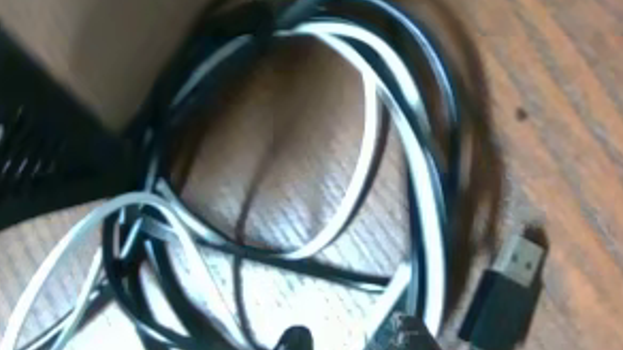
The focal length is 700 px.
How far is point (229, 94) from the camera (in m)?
0.237
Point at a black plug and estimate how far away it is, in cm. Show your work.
Pixel: (496, 325)
Opposite edges: (472, 302), (527, 325)
Size in pixels = √((527 - 472)² + (325 - 302)²) = 60 px
Actual size ≈ 1.7 cm
Distance = focal length · actual size / size in pixels = 700 · 1.7 / 60 = 19.8 cm
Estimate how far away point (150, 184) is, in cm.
23.5
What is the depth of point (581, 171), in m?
0.199
